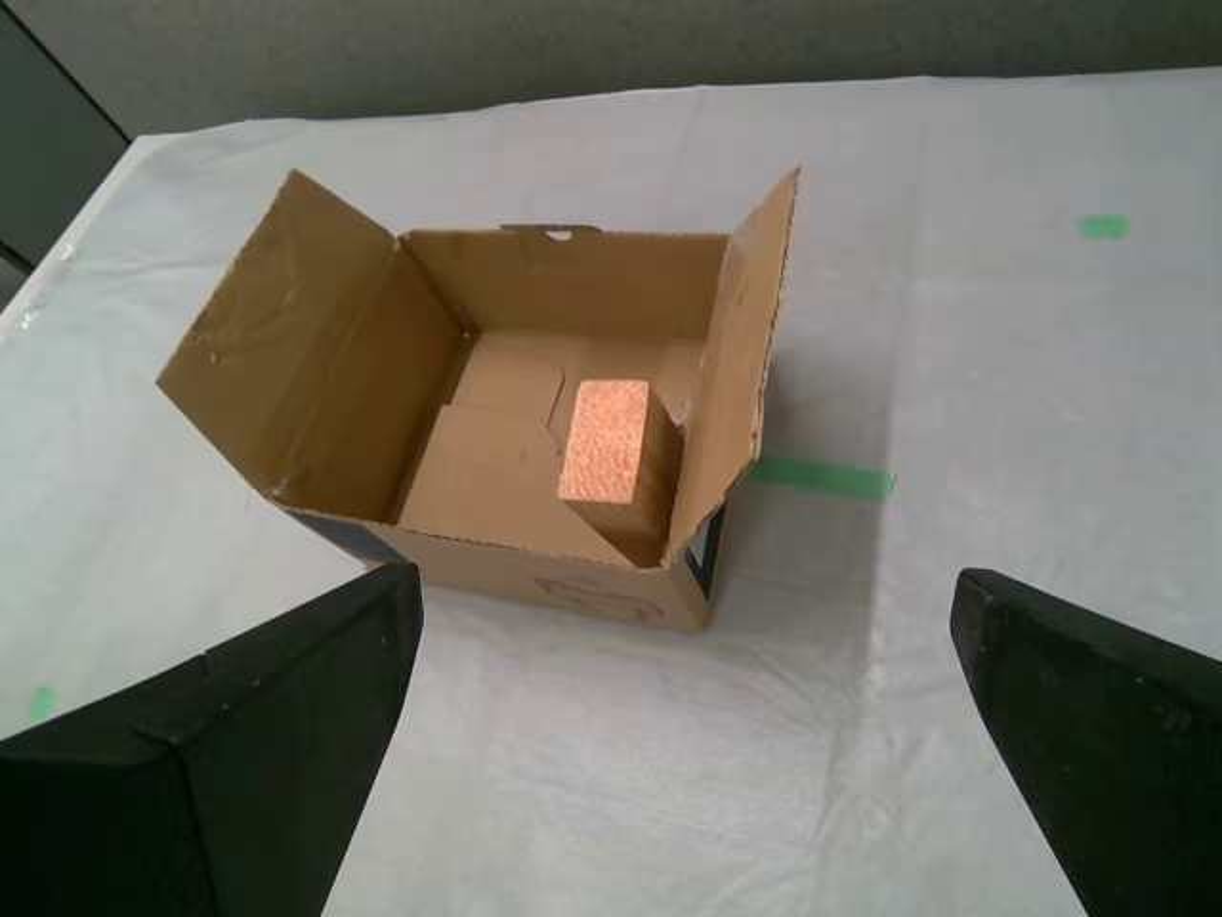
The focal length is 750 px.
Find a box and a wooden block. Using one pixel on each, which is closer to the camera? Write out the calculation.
Box: pixel (384, 381), depth ≈ 48.4 cm
Wooden block: pixel (625, 444), depth ≈ 33.7 cm
Compare the depths: 33.7 < 48.4
Closer to the camera: wooden block
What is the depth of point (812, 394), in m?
0.471
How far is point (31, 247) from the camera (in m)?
1.709
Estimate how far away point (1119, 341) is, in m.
0.437
